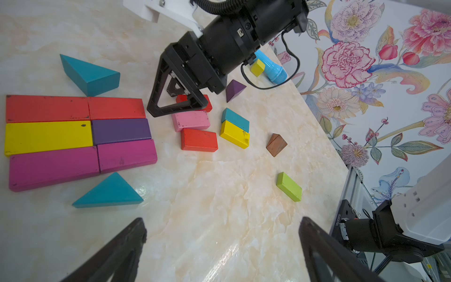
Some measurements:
In the picture from the camera on the wrist, what's the up/down difference between the teal wedge and the gripper's direction line? A rough figure will do.
Moving 3 in up aligns it.
Q: in the gripper's own frame, how should the end effector translate to align with the flat rectangle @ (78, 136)? A rough figure will do.
6 in left and 0 in up to line up with the flat rectangle.
Is the teal wedge to the gripper's left or to its right?
My answer: left.
How far should I advance the hand so its fingertips are level with the flat rectangle? A rough figure will do.
Looks like 3 in.
how far forward along the tool axis is the teal wedge relative to the finger tips
A rough figure will do.
5 in forward.
